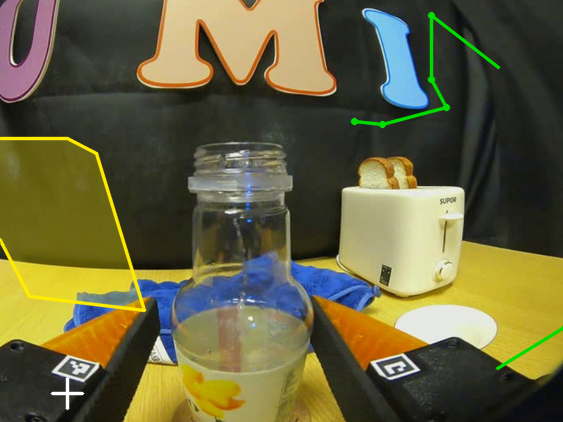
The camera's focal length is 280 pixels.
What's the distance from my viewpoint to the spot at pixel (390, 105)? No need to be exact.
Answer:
0.48 metres
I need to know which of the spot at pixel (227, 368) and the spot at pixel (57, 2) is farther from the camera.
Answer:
The spot at pixel (57, 2)
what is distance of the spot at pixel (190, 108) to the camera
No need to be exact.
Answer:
0.37 metres
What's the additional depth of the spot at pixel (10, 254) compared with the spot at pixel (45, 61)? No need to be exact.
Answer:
0.08 metres
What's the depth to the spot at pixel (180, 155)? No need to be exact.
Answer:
0.38 metres
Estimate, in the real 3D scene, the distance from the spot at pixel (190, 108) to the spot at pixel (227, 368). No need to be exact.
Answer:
0.39 metres
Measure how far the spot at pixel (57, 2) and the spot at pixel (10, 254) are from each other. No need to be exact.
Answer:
0.56 metres
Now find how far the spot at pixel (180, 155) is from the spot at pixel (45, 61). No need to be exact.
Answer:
0.31 metres
